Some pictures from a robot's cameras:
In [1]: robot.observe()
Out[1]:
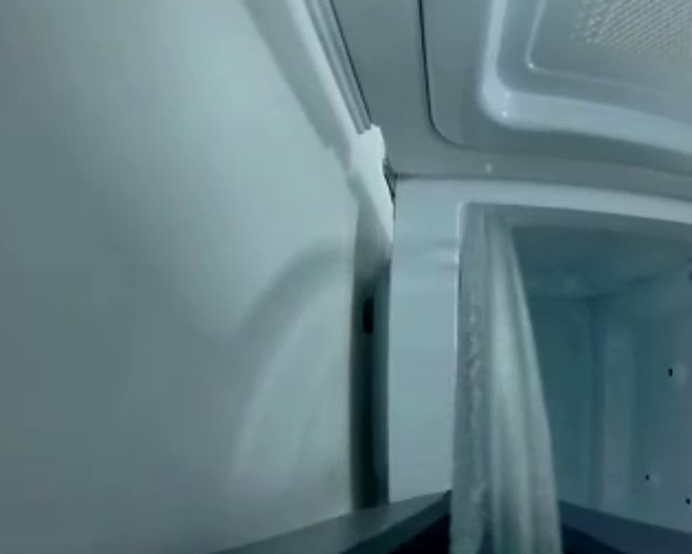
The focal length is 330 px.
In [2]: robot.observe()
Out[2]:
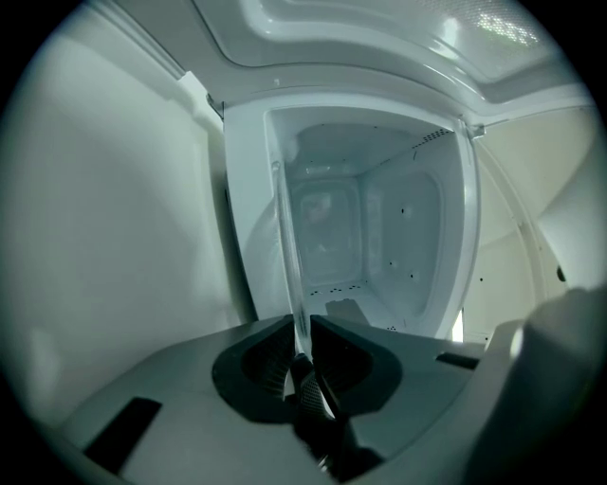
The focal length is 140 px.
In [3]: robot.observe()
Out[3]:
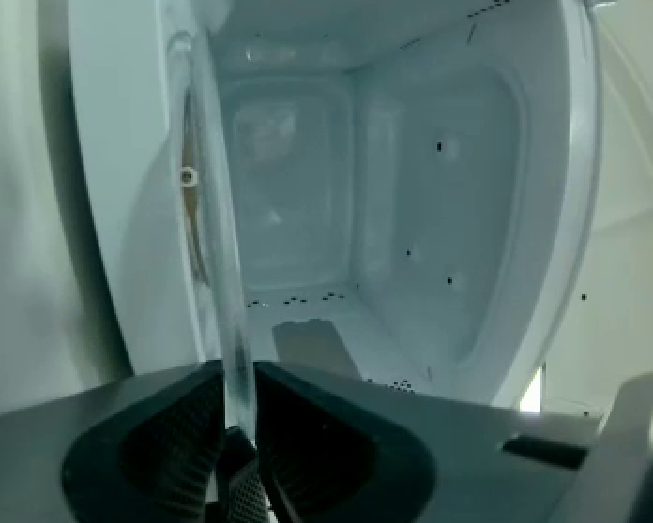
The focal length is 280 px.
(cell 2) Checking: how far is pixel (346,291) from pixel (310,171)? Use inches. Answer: roughly 11.5 inches
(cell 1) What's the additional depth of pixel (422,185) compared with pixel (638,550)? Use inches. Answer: Pixel (422,185) is 4.2 inches farther back.
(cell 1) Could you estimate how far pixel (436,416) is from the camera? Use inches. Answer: Maybe 4.6 inches.
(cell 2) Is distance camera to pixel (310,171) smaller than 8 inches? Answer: no
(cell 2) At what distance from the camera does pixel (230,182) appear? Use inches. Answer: It's about 3.1 inches away.
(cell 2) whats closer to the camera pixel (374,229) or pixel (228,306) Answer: Pixel (228,306), it seems.
